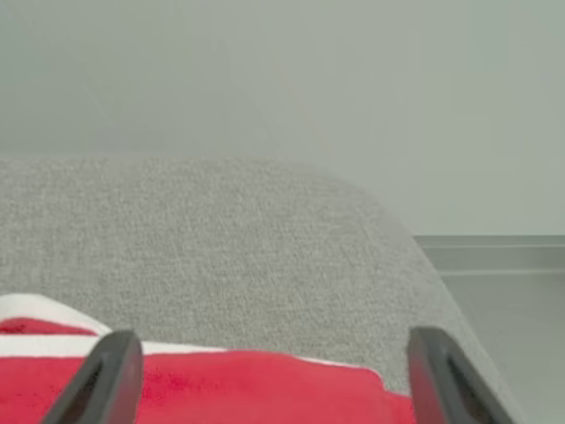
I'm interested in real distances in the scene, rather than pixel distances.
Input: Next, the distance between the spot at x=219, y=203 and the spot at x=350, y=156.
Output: Around 373 millimeters.
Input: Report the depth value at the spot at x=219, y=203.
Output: Roughly 375 millimeters from the viewpoint.
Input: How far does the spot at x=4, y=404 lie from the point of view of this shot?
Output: It's about 143 millimeters away.
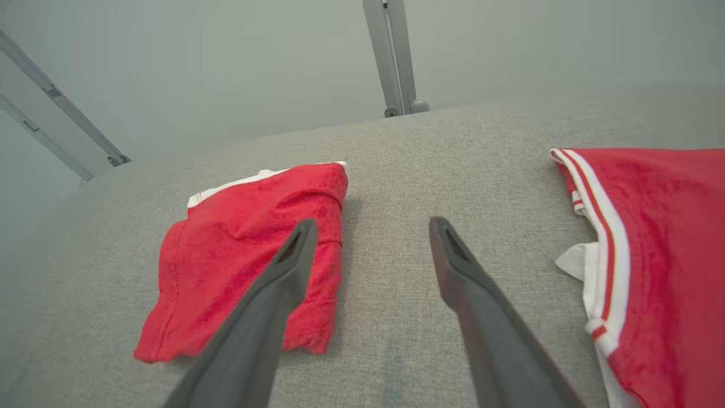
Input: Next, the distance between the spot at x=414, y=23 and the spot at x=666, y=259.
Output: Around 555 millimeters.
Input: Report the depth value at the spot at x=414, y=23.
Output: Roughly 544 millimeters from the viewpoint.
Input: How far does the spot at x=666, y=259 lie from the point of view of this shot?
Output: It's about 149 millimeters away.
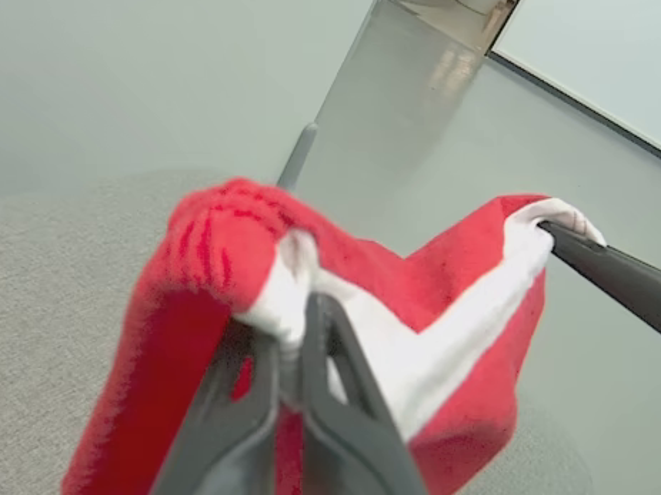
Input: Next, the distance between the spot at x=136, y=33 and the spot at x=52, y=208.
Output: Around 425 millimeters.
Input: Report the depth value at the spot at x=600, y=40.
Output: Roughly 4117 millimeters from the viewpoint.
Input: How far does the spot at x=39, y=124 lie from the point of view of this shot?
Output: It's about 857 millimeters away.
